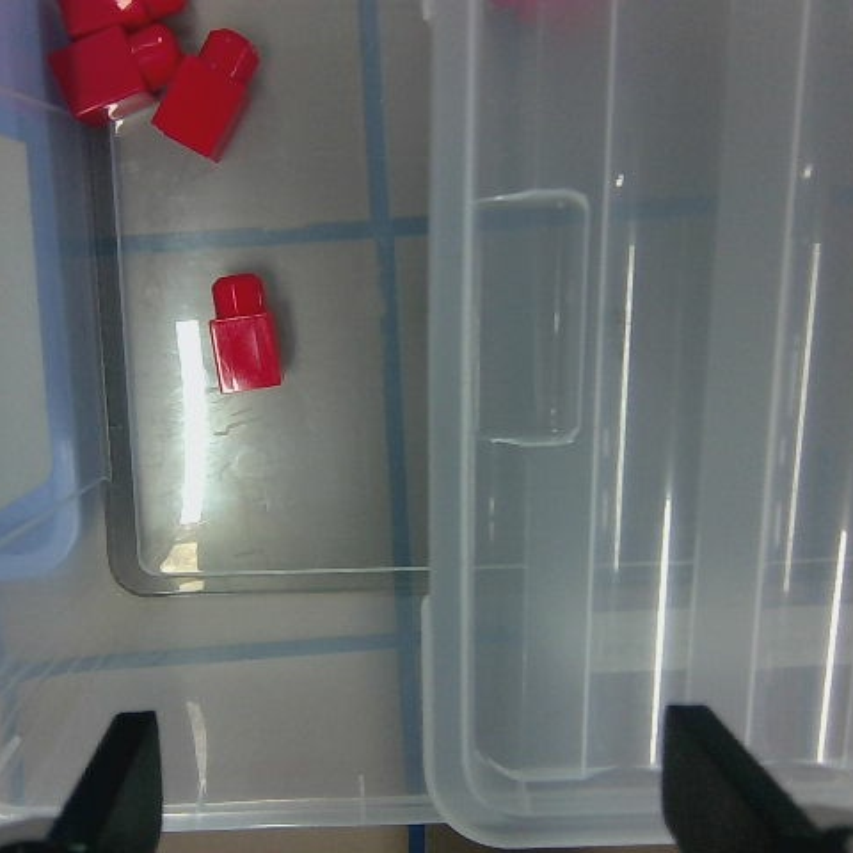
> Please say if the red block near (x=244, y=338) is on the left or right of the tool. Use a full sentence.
From the hand's current position, the red block near (x=244, y=338) is to the left.
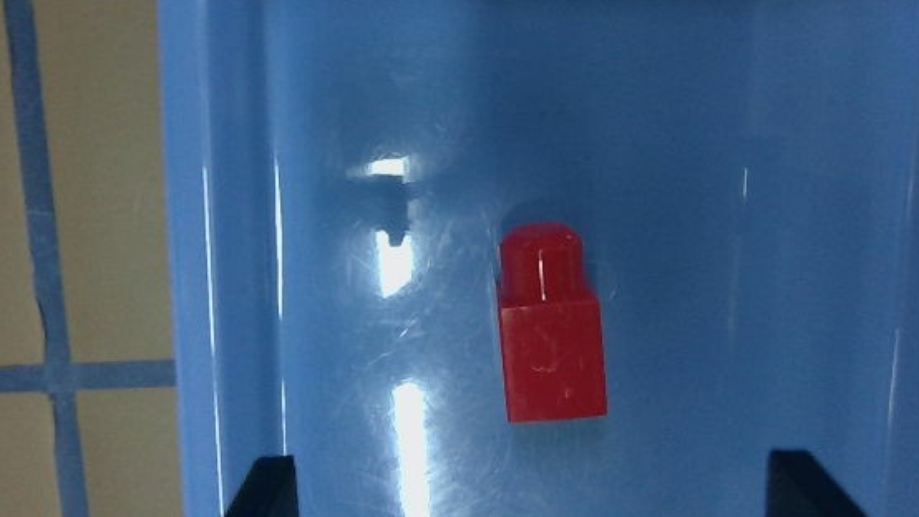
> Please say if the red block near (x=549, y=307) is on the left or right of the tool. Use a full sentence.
From the hand's current position, the red block near (x=549, y=307) is to the right.
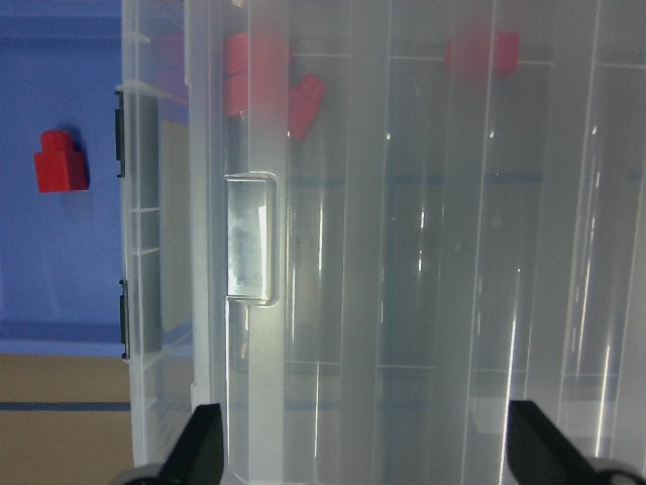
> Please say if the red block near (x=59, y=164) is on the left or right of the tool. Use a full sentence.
From the hand's current position, the red block near (x=59, y=164) is to the left.
